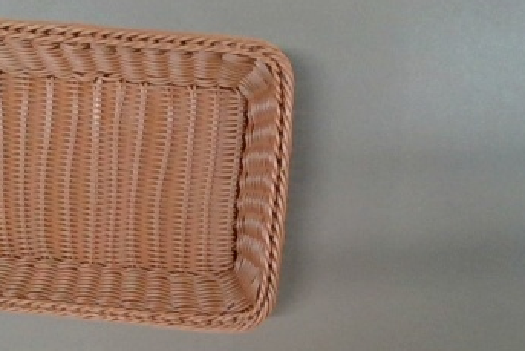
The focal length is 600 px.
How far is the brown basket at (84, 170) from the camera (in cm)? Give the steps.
True size ≈ 24.3 cm
Edges: (67, 313), (90, 26)
Size in the image = √((90 - 67)² + (313 - 26)²) = 288 px
Distance from the camera = focal length · true size / size in the image = 600 · 24.3 / 288 = 50.6 cm
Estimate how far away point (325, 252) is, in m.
0.562
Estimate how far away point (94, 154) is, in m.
0.551
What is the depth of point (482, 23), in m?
0.521
